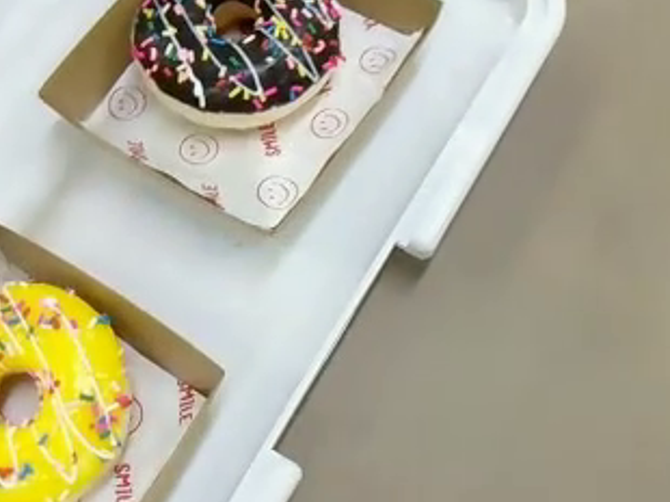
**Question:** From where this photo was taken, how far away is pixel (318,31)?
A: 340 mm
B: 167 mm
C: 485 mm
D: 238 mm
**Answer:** A

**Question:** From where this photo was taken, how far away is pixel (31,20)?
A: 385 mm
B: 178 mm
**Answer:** A

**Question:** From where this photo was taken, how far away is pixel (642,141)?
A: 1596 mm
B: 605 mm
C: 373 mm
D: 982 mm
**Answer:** C

